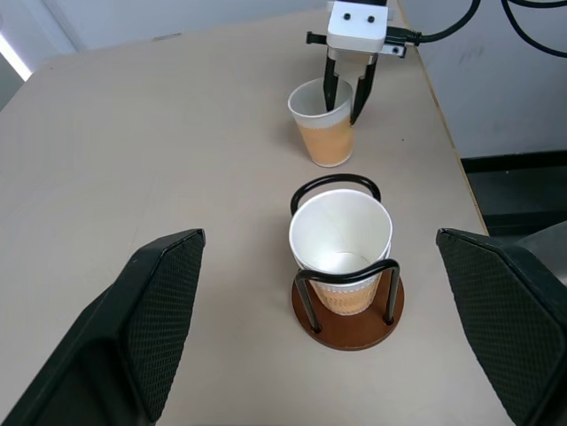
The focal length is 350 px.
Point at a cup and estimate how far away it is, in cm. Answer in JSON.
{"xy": [325, 130], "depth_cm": 38.1}
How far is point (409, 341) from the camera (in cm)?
30.2
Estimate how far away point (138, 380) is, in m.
0.06
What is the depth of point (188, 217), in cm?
42.5
